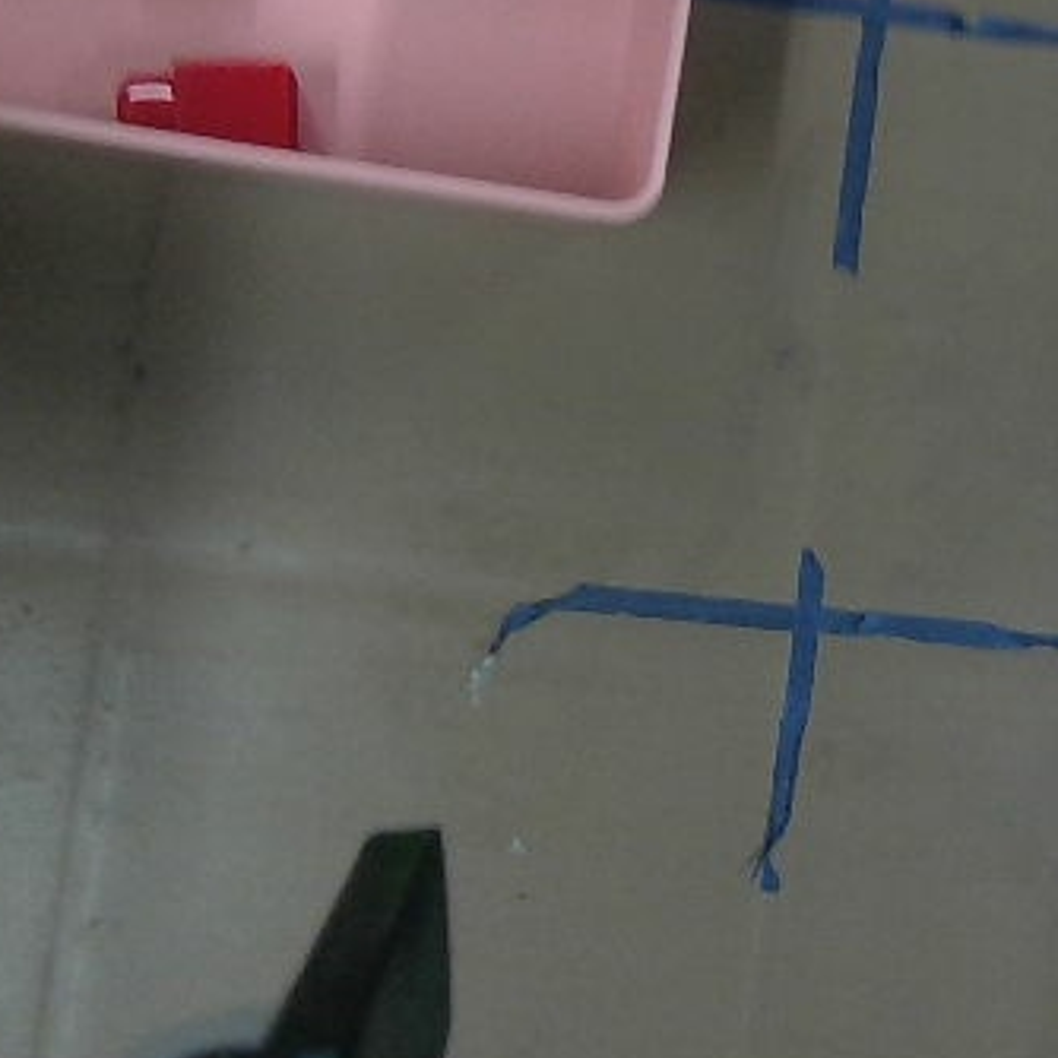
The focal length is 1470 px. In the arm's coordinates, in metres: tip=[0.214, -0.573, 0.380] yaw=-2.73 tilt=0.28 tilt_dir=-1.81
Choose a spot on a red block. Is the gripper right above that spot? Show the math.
Red block: at (223, 99)
Where the gripper would land: (582, 618)
Gap right in the image ≈ -0.123 m
Gap up in the image ≈ 0.183 m
Image right, in the arm's axes = (cos(yaw), sin(yaw)) = (cos(-2.73), sin(-2.73)) = (-0.916, -0.400)
Image up, in the arm's axes = (-sin(yaw), cos(yaw)) = (0.400, -0.916)
Move = gap right × image right + gap up × image up = -0.123 × (-0.916, -0.400) + 0.183 × (0.400, -0.916) = (0.186, -0.118) m
Goal = tip + move = (0.214, -0.573) + (0.186, -0.118) = (0.400, -0.691) m
Length of the move = √(0.186² + (-0.118)²) = 0.220 m
Lined up (within 0.02 m)? 0.220 ≥ 0.02, so no
